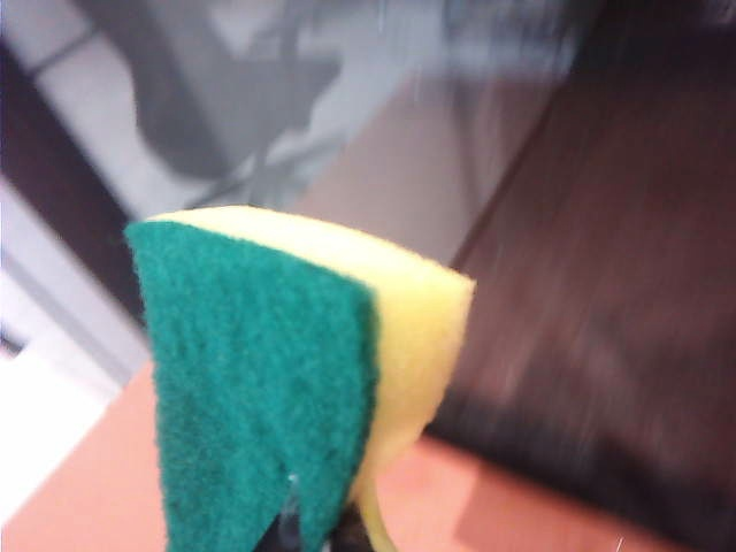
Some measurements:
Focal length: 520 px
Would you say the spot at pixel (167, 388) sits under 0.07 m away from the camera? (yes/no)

No.

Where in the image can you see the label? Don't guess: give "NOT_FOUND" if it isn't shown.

NOT_FOUND

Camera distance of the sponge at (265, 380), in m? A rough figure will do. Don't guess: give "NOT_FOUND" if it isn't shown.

0.10 m.

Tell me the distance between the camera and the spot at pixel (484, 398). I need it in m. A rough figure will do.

0.41 m.

